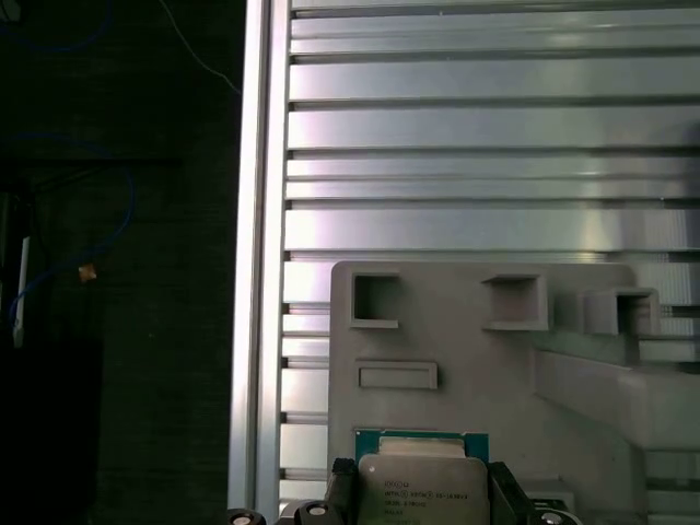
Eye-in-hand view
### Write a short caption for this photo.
Gripper holding a processor above a grey fixture

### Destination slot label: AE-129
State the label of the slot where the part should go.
AE-129

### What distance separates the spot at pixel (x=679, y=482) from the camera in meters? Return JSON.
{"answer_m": 0.31}

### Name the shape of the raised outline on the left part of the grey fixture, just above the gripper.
A rectangle

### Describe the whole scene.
A computer processor with a metal lid sits between black gripper fingers at the bottom of the view. Behind it, a grey moulded fixture with raised pockets rests on a grooved silver metal surface. To the left of the metal edge is a dark area with a thin blue cable and a small orange-brown scrap.

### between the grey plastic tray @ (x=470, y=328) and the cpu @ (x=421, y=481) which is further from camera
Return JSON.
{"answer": "grey plastic tray"}

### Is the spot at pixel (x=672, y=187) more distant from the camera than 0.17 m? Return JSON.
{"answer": true}

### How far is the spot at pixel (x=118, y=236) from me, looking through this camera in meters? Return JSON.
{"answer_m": 1.26}

